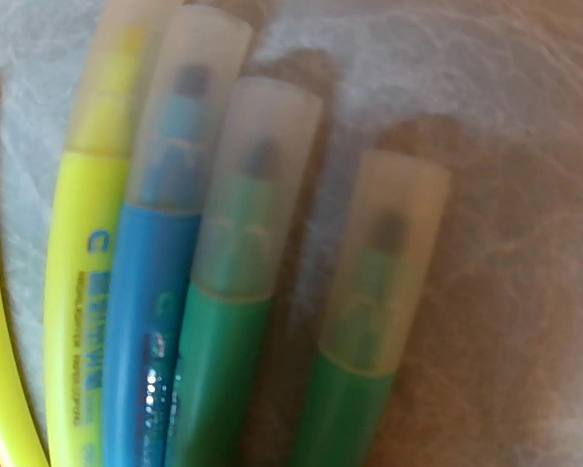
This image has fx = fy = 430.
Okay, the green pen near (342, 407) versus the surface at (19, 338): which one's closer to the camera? The green pen near (342, 407).
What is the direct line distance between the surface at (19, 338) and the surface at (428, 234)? 10.0 cm.
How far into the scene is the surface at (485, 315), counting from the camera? 7.6 cm.
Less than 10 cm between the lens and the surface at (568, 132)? Yes.
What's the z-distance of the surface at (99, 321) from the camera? 7.6 cm.
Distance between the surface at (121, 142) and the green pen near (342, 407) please 6.2 cm.
